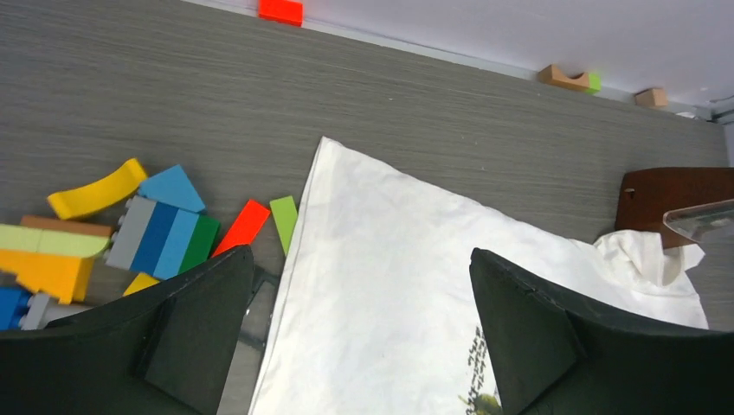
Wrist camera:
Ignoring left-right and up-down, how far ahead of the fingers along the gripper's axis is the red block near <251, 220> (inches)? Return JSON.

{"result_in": 6.1}

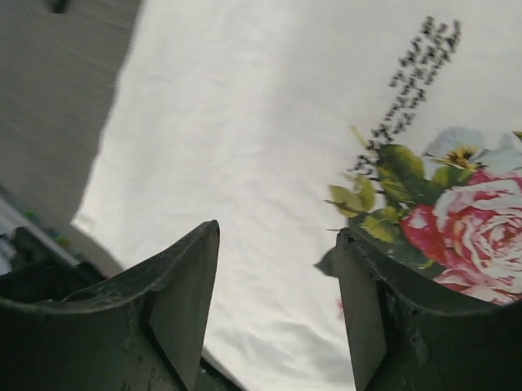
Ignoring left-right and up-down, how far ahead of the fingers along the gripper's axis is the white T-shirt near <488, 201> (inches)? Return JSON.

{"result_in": 2.2}

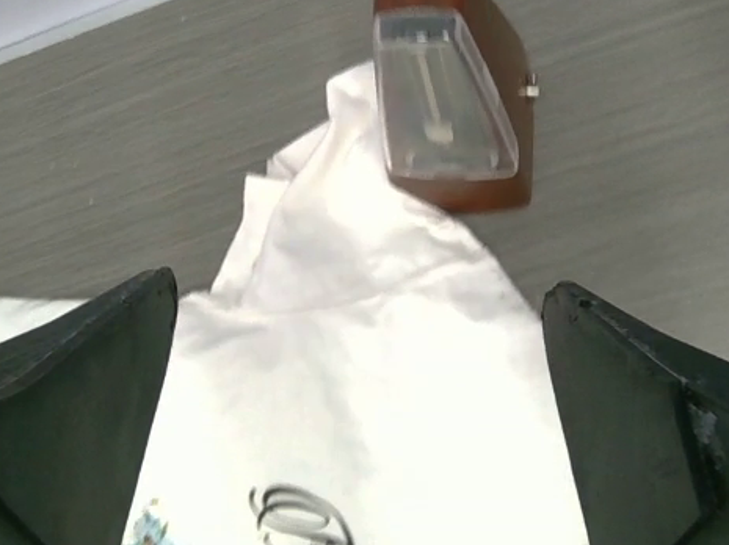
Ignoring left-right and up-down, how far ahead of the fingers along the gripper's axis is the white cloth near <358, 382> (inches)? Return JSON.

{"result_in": 4.7}

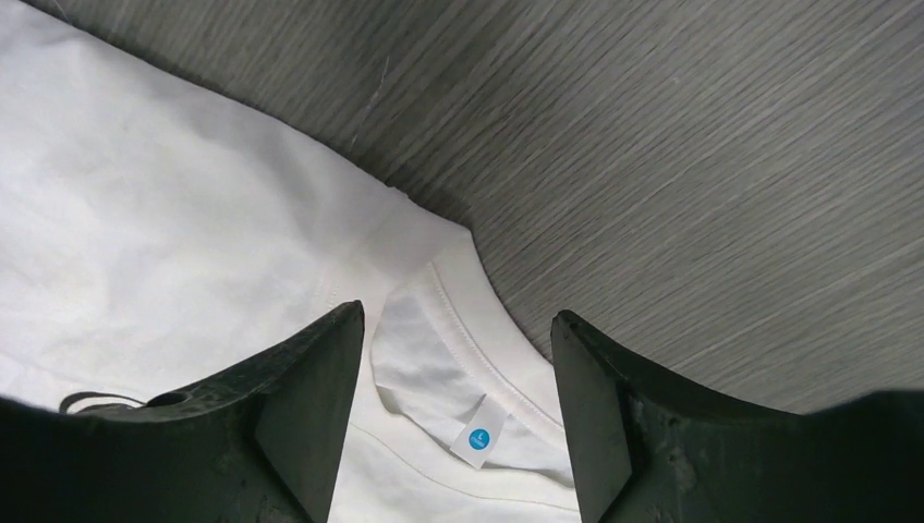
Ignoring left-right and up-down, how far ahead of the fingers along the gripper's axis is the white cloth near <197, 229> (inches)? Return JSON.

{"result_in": 1.6}

